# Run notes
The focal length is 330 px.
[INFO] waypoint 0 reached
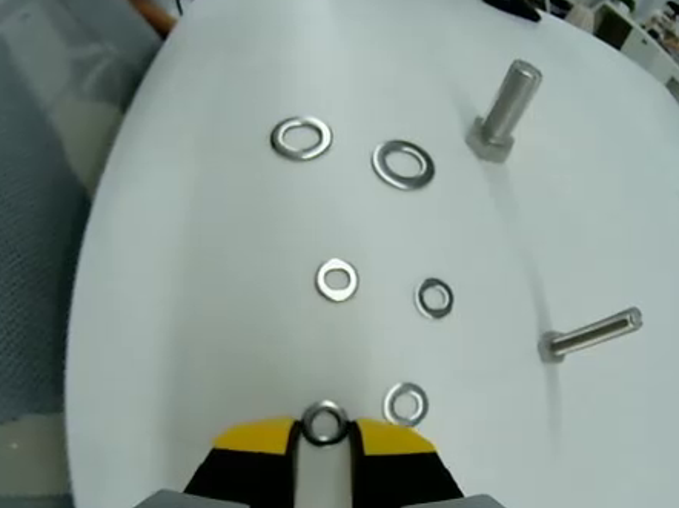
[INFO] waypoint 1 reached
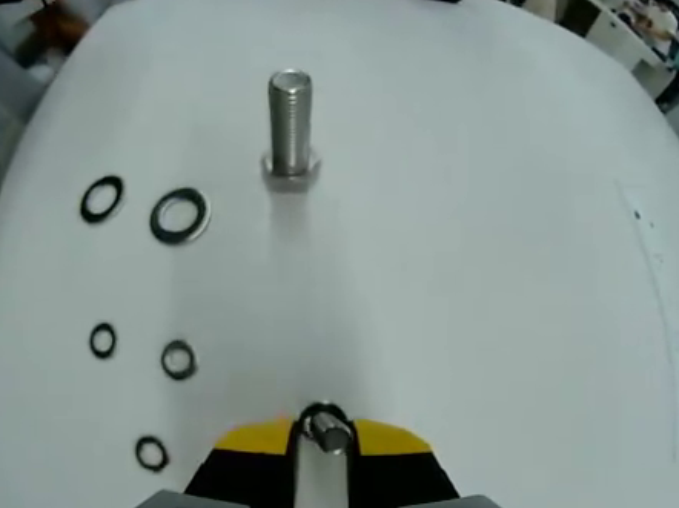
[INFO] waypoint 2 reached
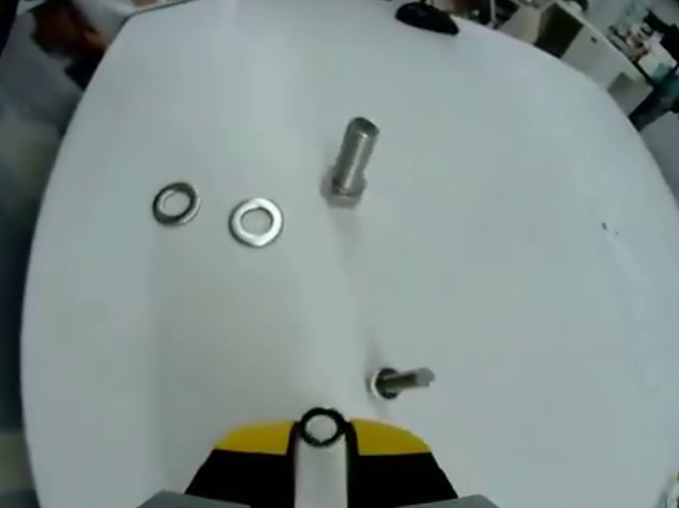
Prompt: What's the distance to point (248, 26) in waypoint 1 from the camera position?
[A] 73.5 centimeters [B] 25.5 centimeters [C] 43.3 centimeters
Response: B

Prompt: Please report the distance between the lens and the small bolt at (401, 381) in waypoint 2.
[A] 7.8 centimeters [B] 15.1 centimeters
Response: B

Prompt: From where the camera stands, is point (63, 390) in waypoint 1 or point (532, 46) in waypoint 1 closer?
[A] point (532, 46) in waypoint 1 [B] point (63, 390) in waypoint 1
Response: B

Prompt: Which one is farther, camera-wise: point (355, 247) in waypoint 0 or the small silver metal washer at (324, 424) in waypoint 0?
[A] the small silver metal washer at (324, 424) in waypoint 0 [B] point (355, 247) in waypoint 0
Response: B

